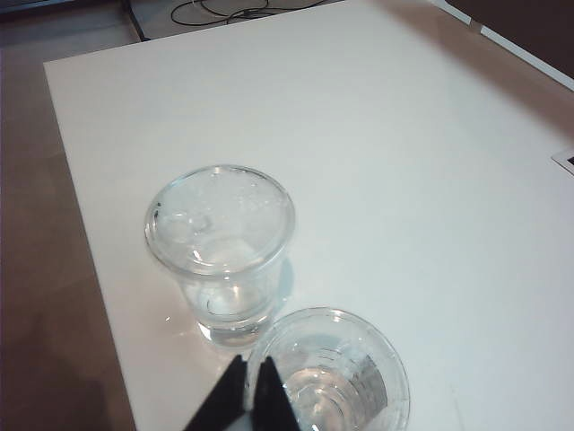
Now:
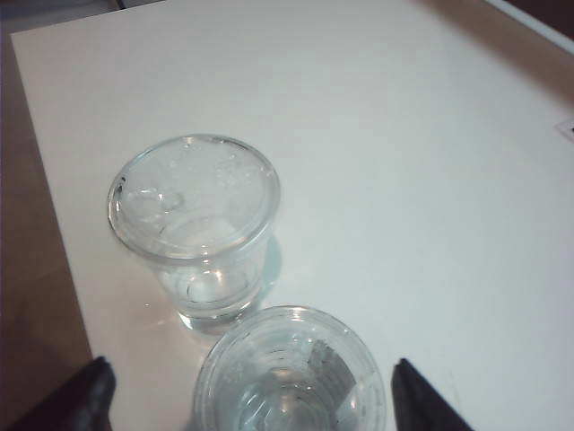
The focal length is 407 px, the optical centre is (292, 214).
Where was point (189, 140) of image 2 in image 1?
[216, 170]
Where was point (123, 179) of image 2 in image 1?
[158, 204]
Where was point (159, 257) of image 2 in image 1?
[188, 273]
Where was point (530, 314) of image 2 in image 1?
[525, 334]
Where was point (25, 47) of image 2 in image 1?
[58, 74]
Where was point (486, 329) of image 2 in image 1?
[483, 347]
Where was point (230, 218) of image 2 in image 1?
[250, 240]
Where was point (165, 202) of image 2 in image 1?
[194, 225]
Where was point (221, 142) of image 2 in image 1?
[243, 172]
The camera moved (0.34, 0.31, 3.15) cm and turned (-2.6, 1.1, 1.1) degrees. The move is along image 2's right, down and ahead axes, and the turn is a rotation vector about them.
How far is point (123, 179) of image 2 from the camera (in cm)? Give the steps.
In image 1: (158, 204)
Lens distortion: small
Corrected for the turn = (158, 204) rotated by (2.6, -1.1, -1.1) degrees = (149, 188)
Shift in x = 149 - 123 = 26 px
Pixels from centre = 149 - 292 = -143 px
Depth = (focal length * move right - pixels from centre * move ahead) / shift = (407 * 0.34 - (-143) * 3.15) / 26 = (138.38 - (-450.45)) / 26 = 588.83 / 26 = 22.6 cm
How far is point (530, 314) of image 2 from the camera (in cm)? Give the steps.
In image 1: (525, 334)
Lens distortion: small
Corrected for the turn = (525, 334) rotated by (2.6, -1.1, -1.1) degrees = (514, 309)
Shift in x = 514 - 530 = -16 px
Pixels from centre = 514 - 292 = 222 px
Depth = (focal length * move right - pixels from centre * move ahead) / shift = (407 * 0.34 - 222 * 3.15) / (-16) = (138.38 - 699.3) / (-16) = -560.92 / (-16) = 35.1 cm
